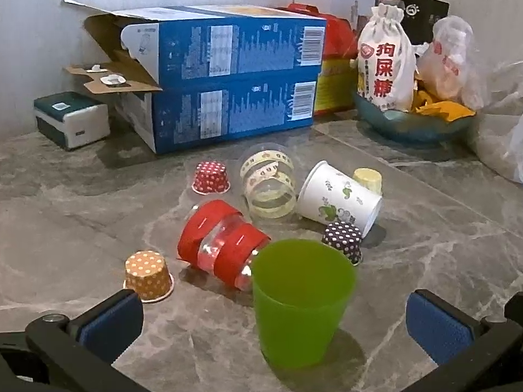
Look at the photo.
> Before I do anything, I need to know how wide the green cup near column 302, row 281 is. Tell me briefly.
Around 63 millimeters, I'd say.
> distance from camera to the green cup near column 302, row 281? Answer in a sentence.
That's 305 millimeters.
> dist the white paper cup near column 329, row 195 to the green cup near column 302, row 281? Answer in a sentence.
They're about 153 millimeters apart.
